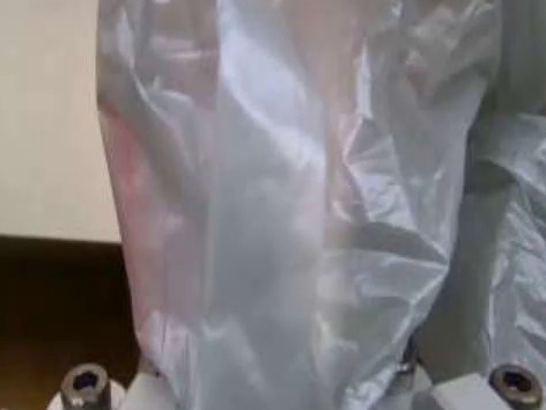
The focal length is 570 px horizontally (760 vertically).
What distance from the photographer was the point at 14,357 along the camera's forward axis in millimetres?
508

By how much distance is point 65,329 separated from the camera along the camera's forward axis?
0.54 m

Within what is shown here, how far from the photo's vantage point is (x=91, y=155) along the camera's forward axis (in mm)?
281

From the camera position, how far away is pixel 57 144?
0.894 feet

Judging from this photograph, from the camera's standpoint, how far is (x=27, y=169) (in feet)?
0.90

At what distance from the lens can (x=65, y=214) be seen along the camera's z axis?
0.29 meters

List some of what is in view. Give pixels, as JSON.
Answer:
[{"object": "film", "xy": [304, 258]}]

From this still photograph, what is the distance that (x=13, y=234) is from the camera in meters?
0.29
